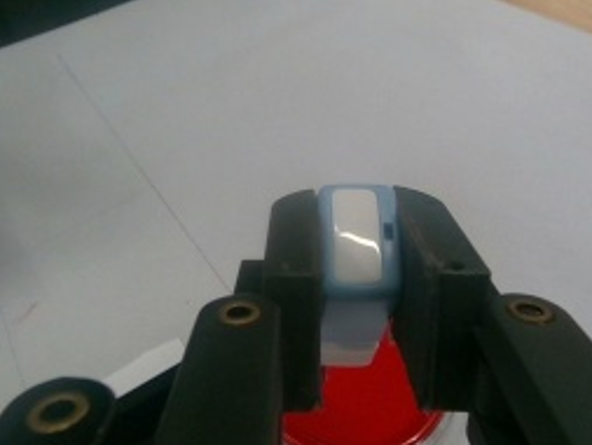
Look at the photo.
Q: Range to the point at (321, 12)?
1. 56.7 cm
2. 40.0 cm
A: 2. 40.0 cm
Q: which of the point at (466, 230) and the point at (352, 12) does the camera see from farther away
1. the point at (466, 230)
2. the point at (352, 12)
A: 2. the point at (352, 12)
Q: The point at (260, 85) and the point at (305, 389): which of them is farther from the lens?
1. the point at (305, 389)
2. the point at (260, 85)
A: 2. the point at (260, 85)
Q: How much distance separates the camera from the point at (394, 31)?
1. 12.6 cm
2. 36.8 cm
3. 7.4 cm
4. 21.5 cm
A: 2. 36.8 cm
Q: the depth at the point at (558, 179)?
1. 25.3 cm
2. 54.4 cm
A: 1. 25.3 cm
